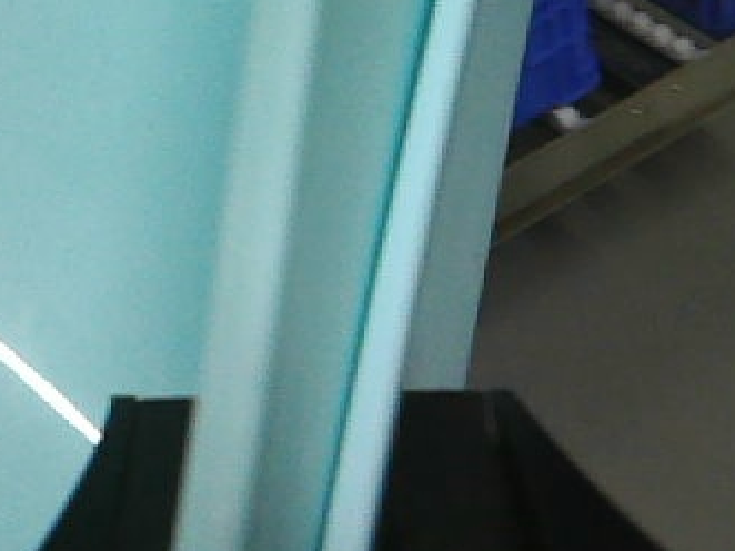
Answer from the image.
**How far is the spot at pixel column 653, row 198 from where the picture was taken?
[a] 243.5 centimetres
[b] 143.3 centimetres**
b

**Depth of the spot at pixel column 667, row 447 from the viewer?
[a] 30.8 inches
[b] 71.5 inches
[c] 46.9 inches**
c

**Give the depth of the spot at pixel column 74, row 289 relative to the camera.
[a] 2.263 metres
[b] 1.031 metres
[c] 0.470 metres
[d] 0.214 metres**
d

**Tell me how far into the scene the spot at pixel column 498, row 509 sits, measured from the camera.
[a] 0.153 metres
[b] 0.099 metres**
b

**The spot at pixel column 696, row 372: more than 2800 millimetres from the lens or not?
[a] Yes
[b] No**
b

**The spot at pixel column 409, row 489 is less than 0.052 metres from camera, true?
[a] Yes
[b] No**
b

